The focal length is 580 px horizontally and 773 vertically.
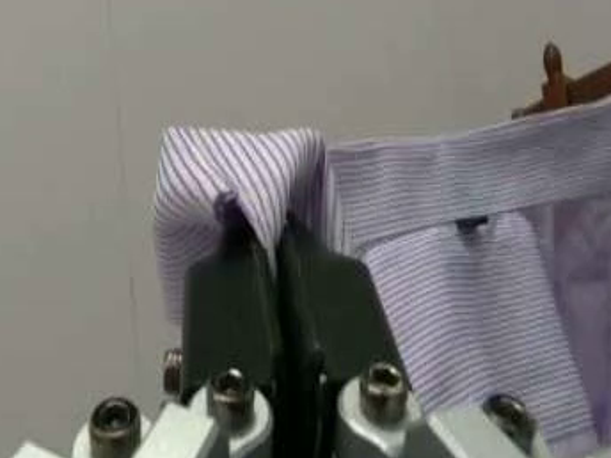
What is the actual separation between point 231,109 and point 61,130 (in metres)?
0.226

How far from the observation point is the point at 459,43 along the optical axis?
94.6 centimetres

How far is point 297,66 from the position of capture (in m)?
0.824

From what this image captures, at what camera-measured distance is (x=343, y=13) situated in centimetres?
87.0

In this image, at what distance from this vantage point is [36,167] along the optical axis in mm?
641

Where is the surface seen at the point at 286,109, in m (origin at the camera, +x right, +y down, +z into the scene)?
(-0.029, -0.124, 0.809)

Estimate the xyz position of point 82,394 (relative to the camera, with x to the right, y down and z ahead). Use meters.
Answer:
(-0.249, 0.140, 0.608)

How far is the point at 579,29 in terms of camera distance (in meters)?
1.070

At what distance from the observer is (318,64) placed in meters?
0.839

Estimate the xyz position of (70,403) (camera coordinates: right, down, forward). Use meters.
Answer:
(-0.261, 0.146, 0.600)

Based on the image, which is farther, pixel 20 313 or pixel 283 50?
pixel 283 50

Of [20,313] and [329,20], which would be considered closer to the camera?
[20,313]

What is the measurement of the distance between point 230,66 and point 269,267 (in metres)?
0.680

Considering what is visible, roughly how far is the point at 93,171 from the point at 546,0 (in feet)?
2.577

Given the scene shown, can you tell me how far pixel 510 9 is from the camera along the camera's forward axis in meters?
1.006

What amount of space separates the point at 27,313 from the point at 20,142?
15.6 cm

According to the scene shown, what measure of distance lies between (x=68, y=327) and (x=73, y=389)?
0.053 m

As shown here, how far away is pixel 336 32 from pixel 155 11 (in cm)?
26.6

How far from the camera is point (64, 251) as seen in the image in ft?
2.080

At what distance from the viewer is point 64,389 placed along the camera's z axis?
0.599 metres

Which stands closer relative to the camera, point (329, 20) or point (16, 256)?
point (16, 256)
